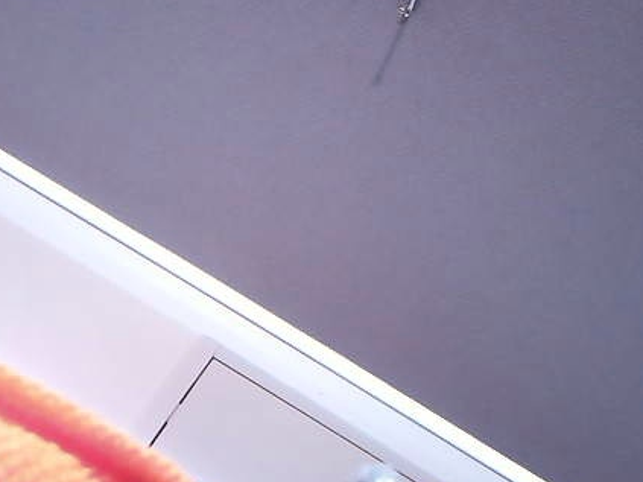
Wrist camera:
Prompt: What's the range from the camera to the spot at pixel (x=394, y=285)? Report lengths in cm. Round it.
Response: About 39 cm.

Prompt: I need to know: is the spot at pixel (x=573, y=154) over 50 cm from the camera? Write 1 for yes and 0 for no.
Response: 0

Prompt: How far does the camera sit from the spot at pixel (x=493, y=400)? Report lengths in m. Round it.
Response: The spot at pixel (x=493, y=400) sits about 0.41 m away.

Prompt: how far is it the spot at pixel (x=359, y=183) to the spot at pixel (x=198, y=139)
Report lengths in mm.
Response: That's roughly 92 mm.

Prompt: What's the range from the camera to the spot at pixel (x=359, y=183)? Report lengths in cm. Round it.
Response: The spot at pixel (x=359, y=183) sits about 36 cm away.

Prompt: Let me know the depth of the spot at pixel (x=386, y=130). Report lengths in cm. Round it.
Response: Its depth is about 35 cm.

